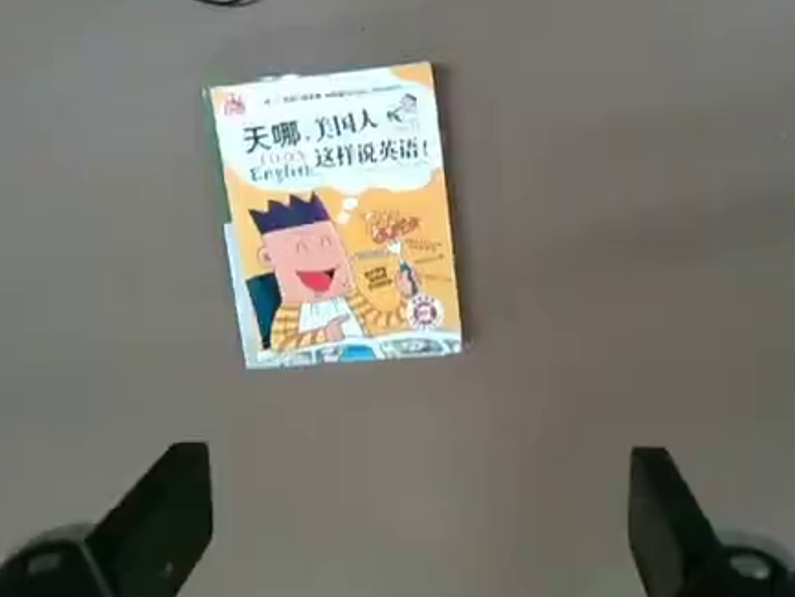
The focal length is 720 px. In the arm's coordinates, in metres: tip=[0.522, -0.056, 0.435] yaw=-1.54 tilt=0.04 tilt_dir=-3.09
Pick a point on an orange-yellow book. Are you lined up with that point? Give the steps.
Orange-yellow book: at (344, 215)
Where the gripper would land: (460, 194)
Error right in the image ≈ -0.093 m
Error up in the image ≈ -0.013 m
Image right, in the arm's axes = (cos(yaw), sin(yaw)) = (cos(-1.54), sin(-1.54)) = (0.031, -1.000)
Image up, in the arm's axes = (-sin(yaw), cos(yaw)) = (1.000, 0.031)
Move = error right * image right + error up * image up = -0.093 * (0.031, -1.000) + (-0.013) * (1.000, 0.031) = (-0.016, 0.093) m
New position = tip + move = (0.522, -0.056) + (-0.016, 0.093) = (0.506, 0.037) m
Length of the move = sqrt((-0.016)^2 + 0.093^2) = 0.094 m
Lined up (within 0.02 m)? 0.094 >= 0.02, so no
